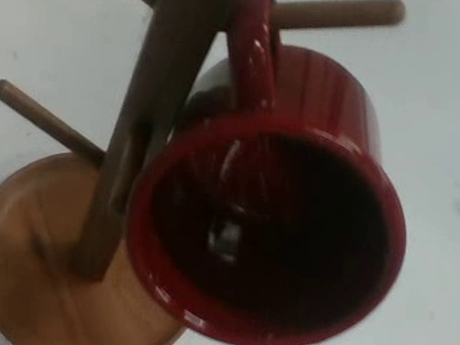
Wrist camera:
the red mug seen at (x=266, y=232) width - 8.9 centimeters.
